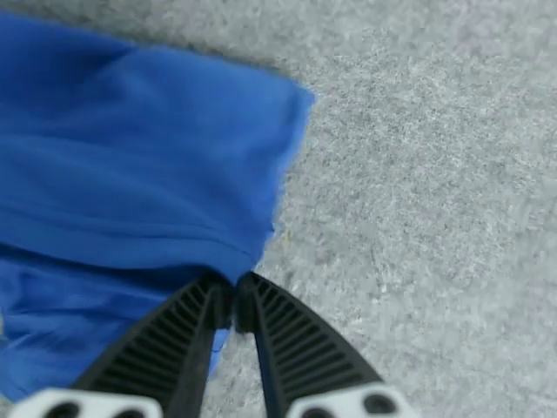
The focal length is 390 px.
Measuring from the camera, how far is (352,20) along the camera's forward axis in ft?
0.91

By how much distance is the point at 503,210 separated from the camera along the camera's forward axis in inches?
10.74

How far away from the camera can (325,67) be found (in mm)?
275

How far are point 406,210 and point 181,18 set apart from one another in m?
0.20

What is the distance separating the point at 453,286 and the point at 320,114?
0.489ft

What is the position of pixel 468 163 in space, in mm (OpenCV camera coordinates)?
(135, -29, 274)

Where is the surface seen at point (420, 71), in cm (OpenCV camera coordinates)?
(10.2, -9.3, 27.6)

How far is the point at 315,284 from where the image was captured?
0.27 metres

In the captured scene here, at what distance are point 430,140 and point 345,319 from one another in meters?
0.14

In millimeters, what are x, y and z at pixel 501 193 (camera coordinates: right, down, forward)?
(157, -8, 273)

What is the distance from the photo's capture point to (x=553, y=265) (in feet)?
0.89

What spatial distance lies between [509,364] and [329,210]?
0.527 feet

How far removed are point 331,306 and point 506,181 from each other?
148mm

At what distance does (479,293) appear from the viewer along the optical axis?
271 mm

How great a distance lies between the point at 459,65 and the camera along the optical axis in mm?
276

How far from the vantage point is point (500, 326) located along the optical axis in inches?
10.64

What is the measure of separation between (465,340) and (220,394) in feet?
0.55

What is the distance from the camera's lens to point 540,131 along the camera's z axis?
0.899 feet
